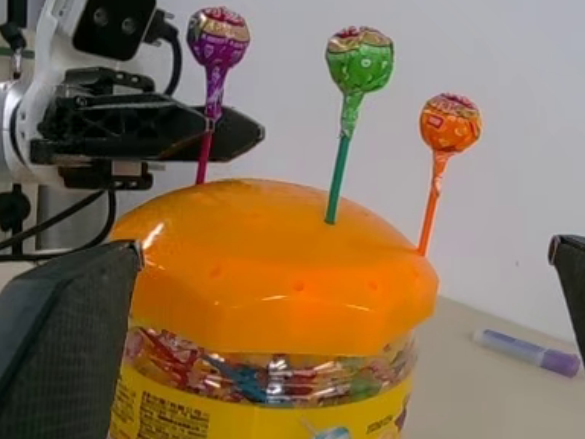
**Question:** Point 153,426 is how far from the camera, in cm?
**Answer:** Around 19.8cm

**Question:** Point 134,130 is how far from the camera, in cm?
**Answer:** Around 26.6cm

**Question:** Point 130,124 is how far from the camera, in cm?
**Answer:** Around 26.7cm

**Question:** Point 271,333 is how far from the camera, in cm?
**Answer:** Around 18.4cm

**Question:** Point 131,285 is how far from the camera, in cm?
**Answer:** Around 9.9cm

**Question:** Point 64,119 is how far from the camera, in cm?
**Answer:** Around 28.9cm

